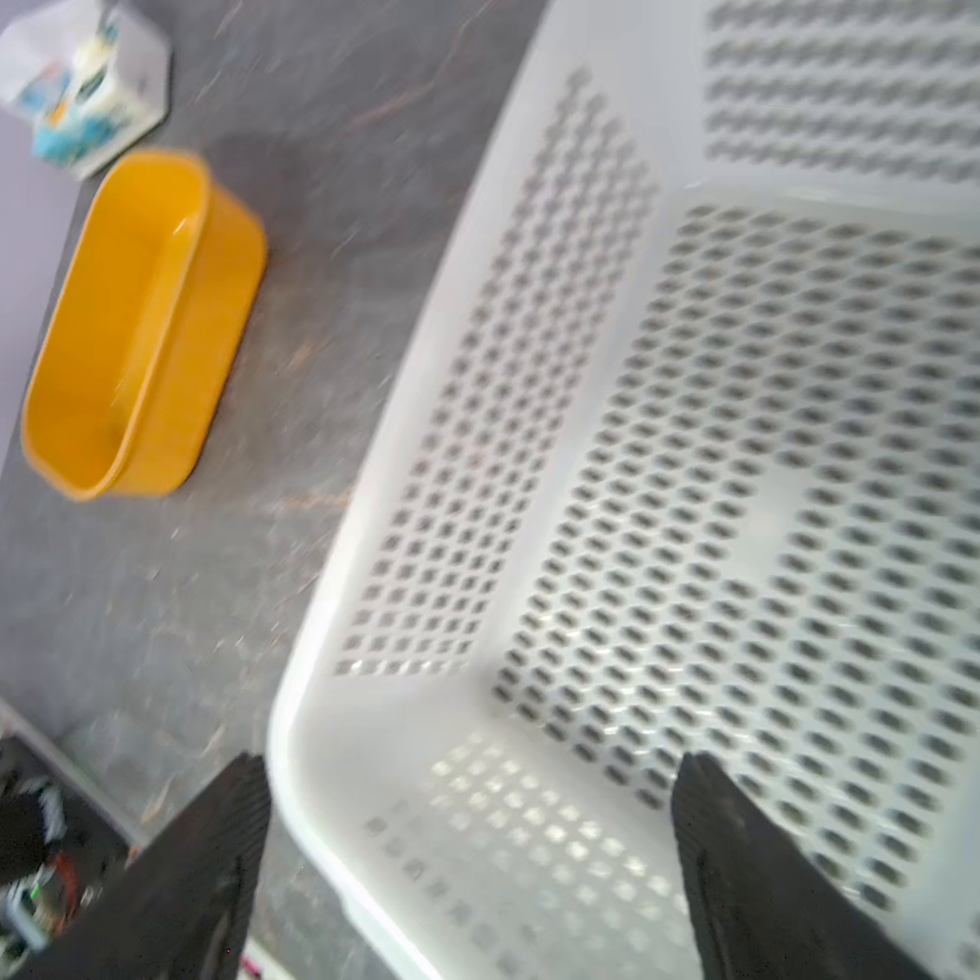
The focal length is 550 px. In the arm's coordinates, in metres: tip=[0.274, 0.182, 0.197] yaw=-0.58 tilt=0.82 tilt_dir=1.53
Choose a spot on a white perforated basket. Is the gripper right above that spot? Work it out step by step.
White perforated basket: at (799, 492)
Where the gripper would land: (654, 666)
Gap right in the image ≈ 0.067 m
Gap up in the image ≈ 0.071 m
Image right, in the arm's axes = (cos(yaw), sin(yaw)) = (cos(-0.58), sin(-0.58)) = (0.836, -0.548)
Image up, in the arm's axes = (-sin(yaw), cos(yaw)) = (0.548, 0.836)
Move = gap right × image right + gap up × image up = 0.067 × (0.836, -0.548) + 0.071 × (0.548, 0.836) = (0.095, 0.023) m
Goal = tip + move = (0.274, 0.182) + (0.095, 0.023) = (0.369, 0.205) m
Distance to move = √(0.095² + 0.023²) = 0.098 m
Lined up (within 0.02 m)? 0.098 ≥ 0.02, so no
